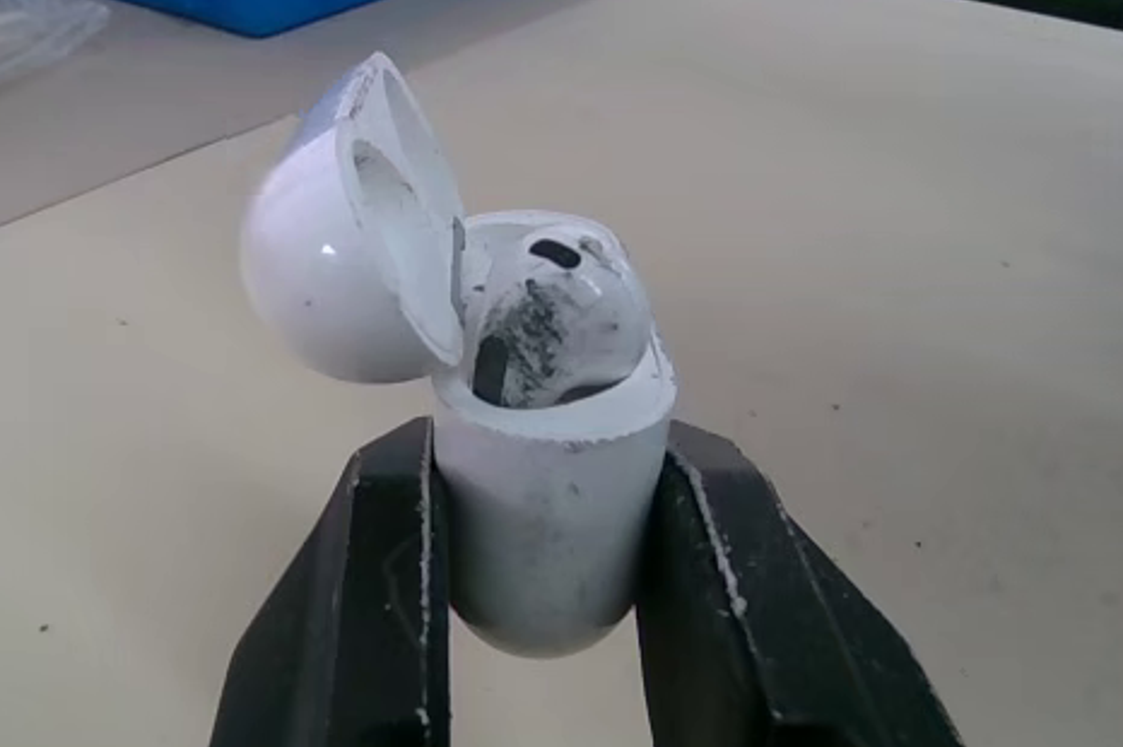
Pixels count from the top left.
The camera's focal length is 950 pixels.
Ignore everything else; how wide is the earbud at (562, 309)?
Around 1.3 cm.
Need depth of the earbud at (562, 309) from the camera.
Around 7.3 cm.
